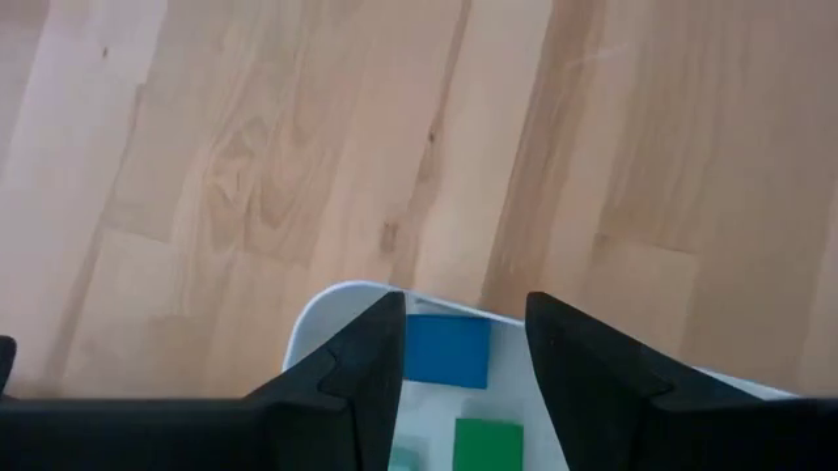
I wonder which is closer to the gripper fingertips, the green block at [487, 440] or the blue block at [447, 352]. Answer in JSON. -> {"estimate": "blue block"}
